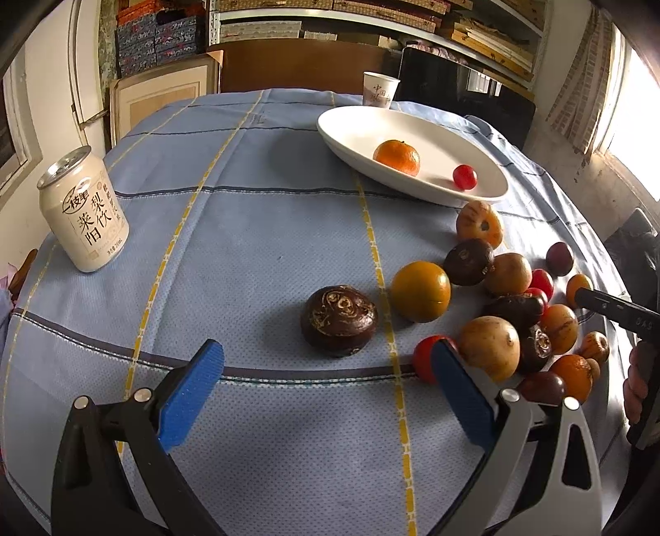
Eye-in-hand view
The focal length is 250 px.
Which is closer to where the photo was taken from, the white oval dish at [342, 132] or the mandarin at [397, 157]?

The mandarin is closest.

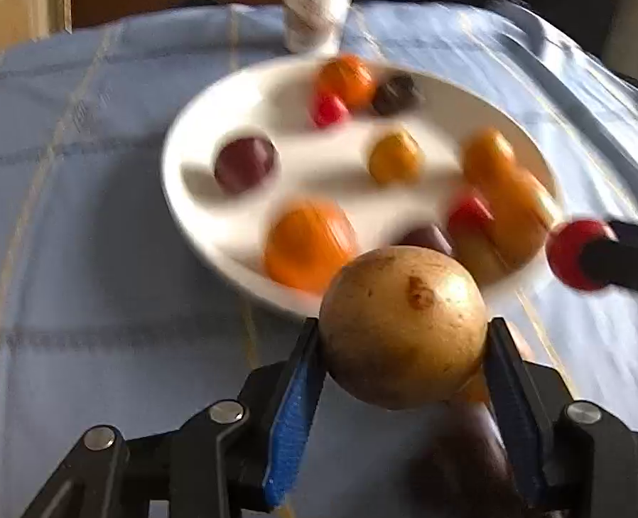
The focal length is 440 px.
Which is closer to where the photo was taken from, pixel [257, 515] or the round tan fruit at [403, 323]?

The round tan fruit at [403, 323] is closest.

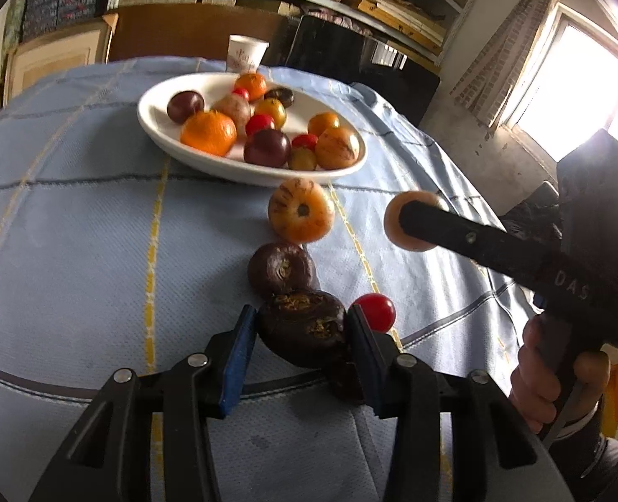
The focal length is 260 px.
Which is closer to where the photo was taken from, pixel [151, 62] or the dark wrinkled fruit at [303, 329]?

The dark wrinkled fruit at [303, 329] is closest.

